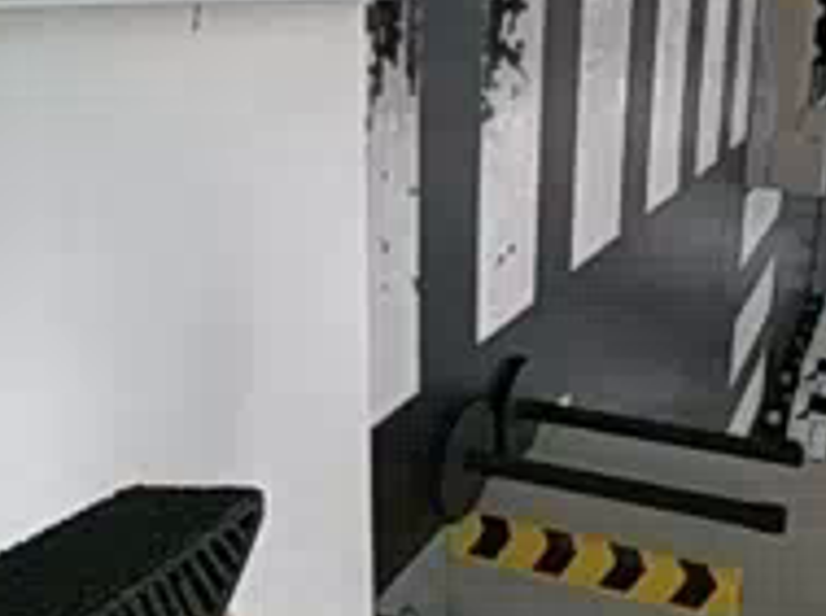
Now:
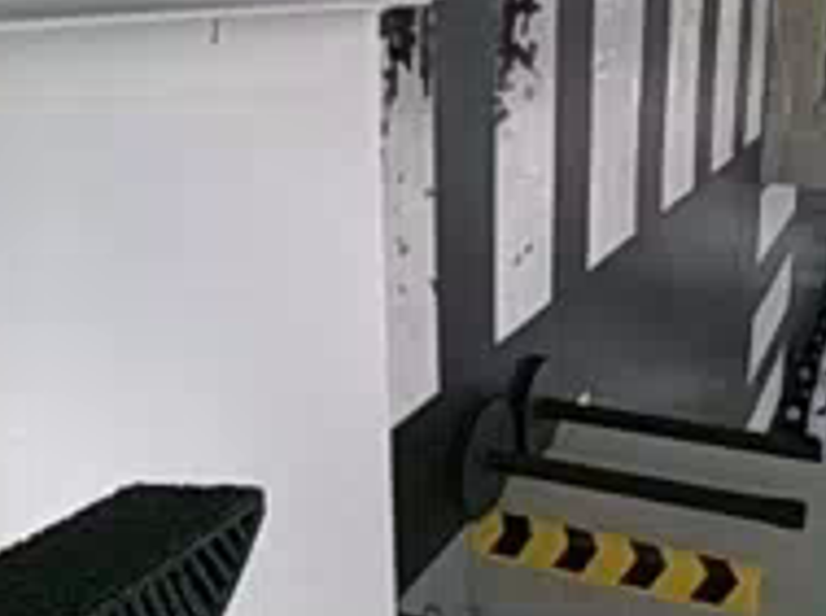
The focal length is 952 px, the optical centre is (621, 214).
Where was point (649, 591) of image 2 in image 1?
[628, 595]
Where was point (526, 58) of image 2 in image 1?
[513, 57]
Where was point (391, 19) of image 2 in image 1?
[377, 13]
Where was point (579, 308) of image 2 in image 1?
[561, 308]
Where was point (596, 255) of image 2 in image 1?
[579, 256]
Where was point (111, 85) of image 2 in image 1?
[86, 69]
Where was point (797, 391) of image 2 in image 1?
[778, 395]
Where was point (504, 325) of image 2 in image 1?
[486, 325]
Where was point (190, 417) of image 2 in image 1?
[163, 415]
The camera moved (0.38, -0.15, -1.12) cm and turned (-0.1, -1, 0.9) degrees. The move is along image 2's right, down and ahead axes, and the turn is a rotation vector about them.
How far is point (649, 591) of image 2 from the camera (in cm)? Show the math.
In image 1: (628, 595)
Lens distortion: small
Without the rotation = (628, 595) rotated by (0.1, 1, -0.9) degrees = (651, 593)
Parallax in x = 651 - 649 = 2 px, too small to triangulate
Depth by eye ≈ 245.6 cm
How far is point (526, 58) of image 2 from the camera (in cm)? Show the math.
In image 1: (513, 57)
Lens distortion: small
Without the rotation = (513, 57) rotated by (0.1, 1, -0.9) degrees = (527, 57)
Parallax in x = 527 - 526 = 1 px, too small to triangulate
Depth by eye ≈ 263.1 cm
